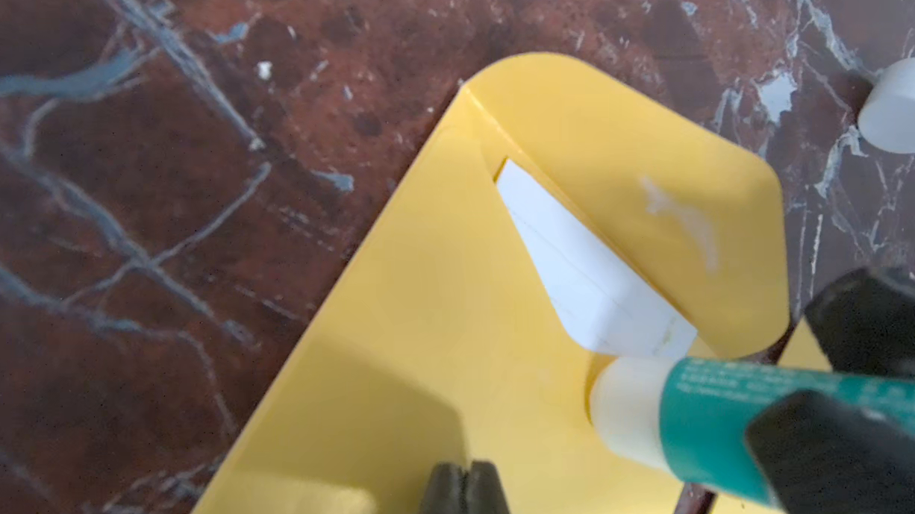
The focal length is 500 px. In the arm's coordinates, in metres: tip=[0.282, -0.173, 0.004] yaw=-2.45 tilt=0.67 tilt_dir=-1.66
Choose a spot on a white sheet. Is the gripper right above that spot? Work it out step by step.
White sheet: at (572, 263)
Spot straight below the gripper: (450, 476)
Offset right in the image ~ 0.030 m
Offset up in the image ~ 0.038 m
Image right, in the arm's axes = (cos(yaw), sin(yaw)) = (cos(-2.45), sin(-2.45)) = (-0.770, -0.638)
Image up, in the arm's axes = (-sin(yaw), cos(yaw)) = (0.638, -0.770)
Move = offset right * image right + offset up * image up = 0.030 * (-0.770, -0.638) + 0.038 * (0.638, -0.770) = (0.001, -0.048) m
New position = tip + move = (0.282, -0.173) + (0.001, -0.048) = (0.283, -0.221) m
Length of the move = sqrt(0.001**2 + (-0.048)**2) = 0.048 m
Lined up (within 0.02 m)? 0.048 >= 0.02, so no
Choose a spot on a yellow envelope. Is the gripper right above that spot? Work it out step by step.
Yellow envelope: at (409, 348)
Spot straight below the gripper: (450, 476)
Offset right in the image ~ -0.010 m
Offset up in the image ~ 0.026 m
Image right, in the arm's axes = (cos(yaw), sin(yaw)) = (cos(-2.45), sin(-2.45)) = (-0.770, -0.638)
Image up, in the arm's axes = (-sin(yaw), cos(yaw)) = (0.638, -0.770)
Move = offset right * image right + offset up * image up = -0.010 * (-0.770, -0.638) + 0.026 * (0.638, -0.770) = (0.024, -0.014) m
New position = tip + move = (0.282, -0.173) + (0.024, -0.014) = (0.306, -0.187) m
Length of the move = sqrt(0.024**2 + (-0.014)**2) = 0.028 m
Lined up (within 0.02 m)? 0.028 >= 0.02, so no
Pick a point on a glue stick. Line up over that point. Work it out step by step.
Glue stick: at (718, 427)
Spot straight below the gripper: (450, 476)
Offset right in the image ~ 0.037 m
Offset up in the image ~ 0.013 m
Image right, in the arm's axes = (cos(yaw), sin(yaw)) = (cos(-2.45), sin(-2.45)) = (-0.770, -0.638)
Image up, in the arm's axes = (-sin(yaw), cos(yaw)) = (0.638, -0.770)
Move = offset right * image right + offset up * image up = 0.037 * (-0.770, -0.638) + 0.013 * (0.638, -0.770) = (-0.020, -0.034) m
New position = tip + move = (0.282, -0.173) + (-0.020, -0.034) = (0.262, -0.207) m
Length of the move = sqrt((-0.020)**2 + (-0.034)**2) = 0.039 m
Already lined up (within 0.02 m)? 0.039 >= 0.02, so no
